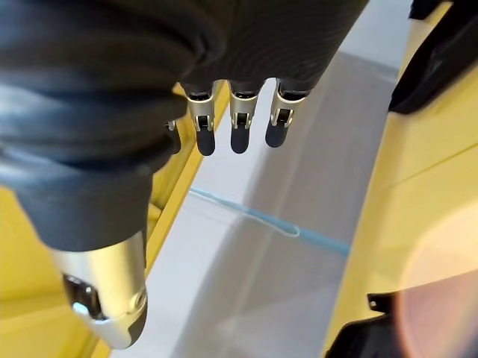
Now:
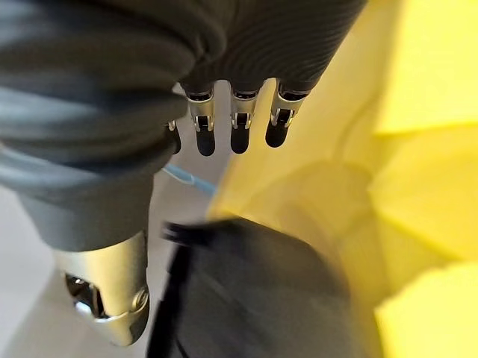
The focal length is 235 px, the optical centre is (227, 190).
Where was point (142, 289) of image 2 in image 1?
on the gripper
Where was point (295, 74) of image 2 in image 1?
on the gripper
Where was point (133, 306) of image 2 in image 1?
on the gripper
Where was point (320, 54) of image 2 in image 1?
on the gripper
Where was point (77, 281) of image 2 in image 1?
on the gripper
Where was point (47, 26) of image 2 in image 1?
on the gripper
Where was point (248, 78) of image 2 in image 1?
on the gripper
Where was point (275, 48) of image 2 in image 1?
on the gripper
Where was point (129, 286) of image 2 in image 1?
on the gripper
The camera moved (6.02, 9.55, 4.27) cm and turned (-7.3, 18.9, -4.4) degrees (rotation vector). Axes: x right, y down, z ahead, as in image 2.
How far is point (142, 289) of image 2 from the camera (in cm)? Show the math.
Same point in image 1: it moves with the camera, so can't triangulate
Depth: about 8.4 cm
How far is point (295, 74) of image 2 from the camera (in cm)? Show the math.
Same point in image 1: it moves with the camera, so can't triangulate
Depth: about 8.6 cm
